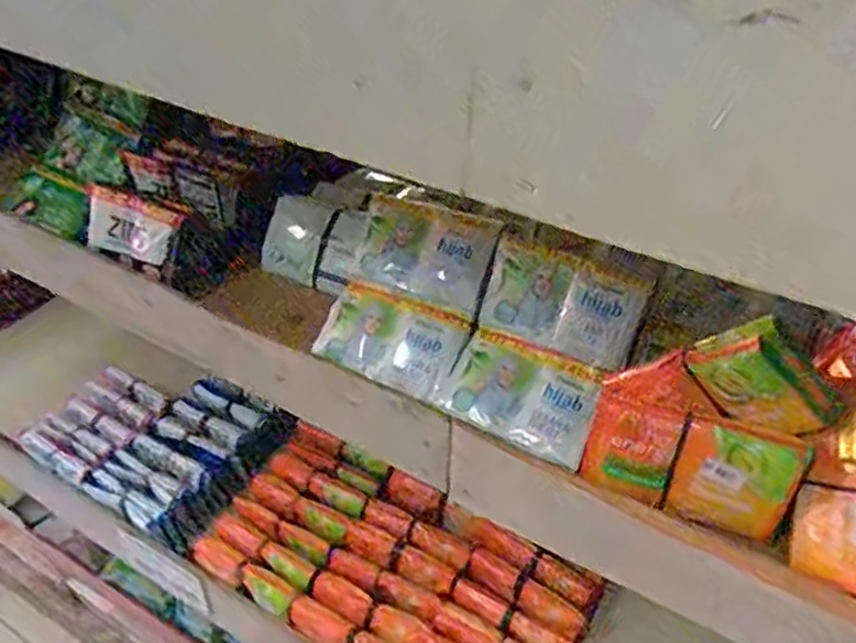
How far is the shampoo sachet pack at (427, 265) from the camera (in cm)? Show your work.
Opposite edges: (365, 235), (487, 271)
Physical size ~ 7.8 cm
Apparent size = sqrt((487 - 365)**2 + (271 - 235)**2) = 127 px
Focal length ~ 670 px
Distance = focal length * physical size / apparent size = 670 * 7.8 / 127 = 41.1 cm
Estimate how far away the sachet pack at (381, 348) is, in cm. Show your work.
Opposite edges: (330, 309), (455, 364)
Physical size ~ 8.5 cm
Apparent size = sqrt((455 - 330)**2 + (364 - 309)**2) = 137 px
Distance = focal length * physical size / apparent size = 670 * 8.5 / 137 = 41.6 cm
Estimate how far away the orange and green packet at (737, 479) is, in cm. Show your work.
Opposite edges: (676, 457), (796, 493)
Physical size ~ 6.2 cm
Apparent size = sqrt((796 - 676)**2 + (493 - 457)**2) = 125 px
Distance = focal length * physical size / apparent size = 670 * 6.2 / 125 = 33.2 cm
